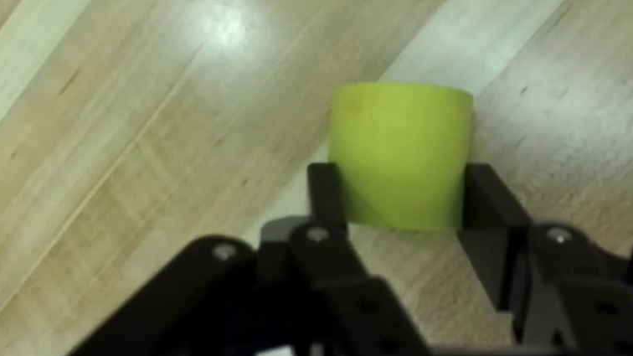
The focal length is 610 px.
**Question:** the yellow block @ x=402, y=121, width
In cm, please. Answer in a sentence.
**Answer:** From the image, the width of the yellow block @ x=402, y=121 is estimated at 3.6 cm.

